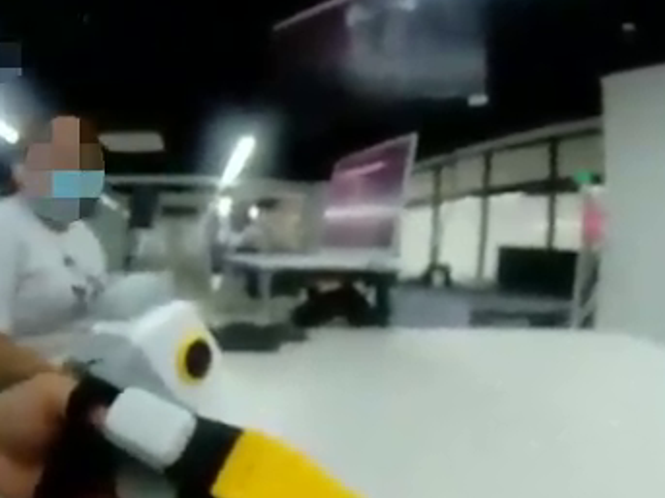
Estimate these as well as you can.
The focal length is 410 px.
The estimated depth of the spot at pixel <441, 223> from the camera is 485 cm.
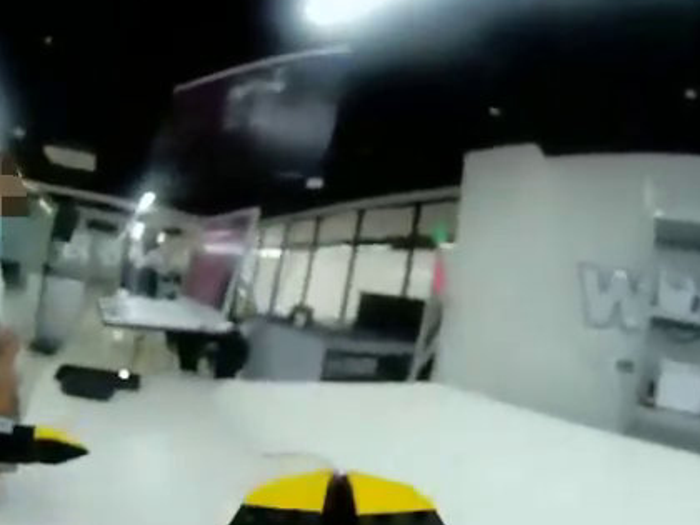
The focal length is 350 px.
The estimated depth of the spot at pixel <300, 119> from the camera is 69 cm.
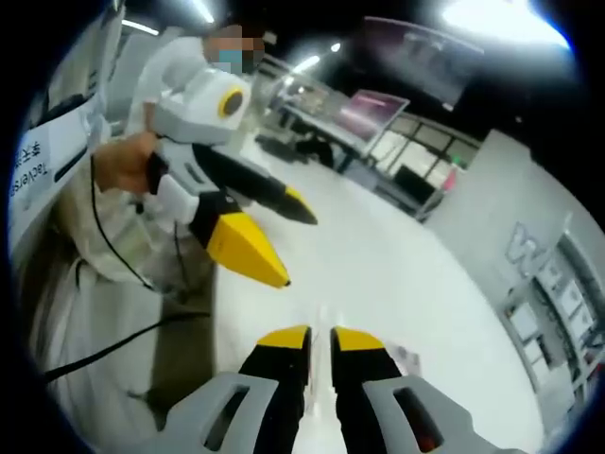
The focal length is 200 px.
The estimated depth of the spot at pixel <365, 137> from the camera is 62 cm.
